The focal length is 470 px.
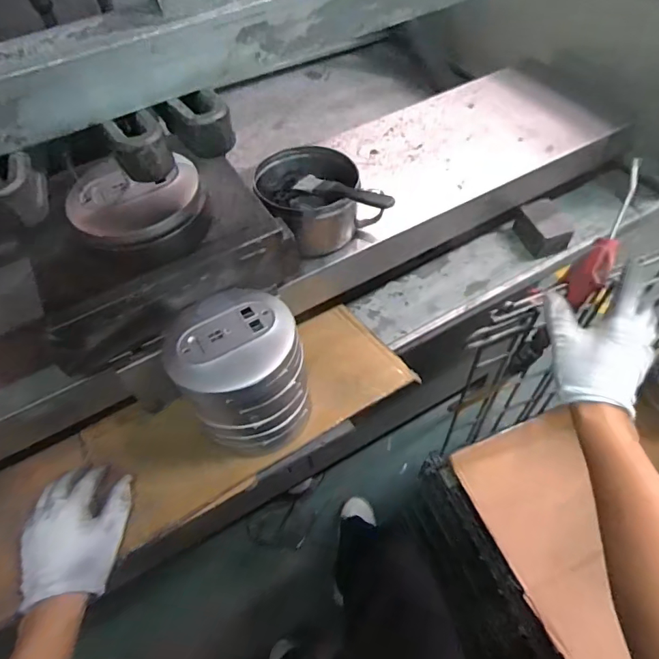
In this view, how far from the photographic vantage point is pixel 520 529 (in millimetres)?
702

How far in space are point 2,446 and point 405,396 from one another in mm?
918

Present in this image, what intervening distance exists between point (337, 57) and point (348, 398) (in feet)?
3.290

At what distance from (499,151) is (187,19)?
0.570 metres

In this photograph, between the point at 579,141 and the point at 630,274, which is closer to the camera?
the point at 630,274

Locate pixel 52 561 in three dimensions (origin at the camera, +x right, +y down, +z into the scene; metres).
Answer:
(-0.259, 0.216, 0.440)

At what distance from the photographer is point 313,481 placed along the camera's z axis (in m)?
1.223

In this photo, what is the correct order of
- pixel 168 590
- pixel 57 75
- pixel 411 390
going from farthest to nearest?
pixel 411 390
pixel 168 590
pixel 57 75

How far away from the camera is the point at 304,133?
3.305 feet

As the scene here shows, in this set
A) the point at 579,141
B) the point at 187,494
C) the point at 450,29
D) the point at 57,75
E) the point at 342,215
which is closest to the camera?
the point at 57,75

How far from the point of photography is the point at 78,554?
1.473ft

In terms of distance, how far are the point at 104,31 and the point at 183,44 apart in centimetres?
4.4

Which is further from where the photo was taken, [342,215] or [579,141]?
[579,141]

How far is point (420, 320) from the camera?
0.717 metres

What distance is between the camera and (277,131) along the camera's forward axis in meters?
1.003

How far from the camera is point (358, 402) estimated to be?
0.581 meters

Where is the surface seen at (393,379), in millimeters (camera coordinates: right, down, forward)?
(82, 64, 599)

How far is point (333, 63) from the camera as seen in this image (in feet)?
3.904

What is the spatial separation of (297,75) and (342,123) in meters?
0.233

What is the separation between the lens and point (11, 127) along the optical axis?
0.265 meters

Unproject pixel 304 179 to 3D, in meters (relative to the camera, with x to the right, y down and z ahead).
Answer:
(-0.033, -0.202, 0.632)

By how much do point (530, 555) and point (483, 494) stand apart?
101 millimetres

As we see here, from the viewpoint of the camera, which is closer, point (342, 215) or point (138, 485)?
point (138, 485)
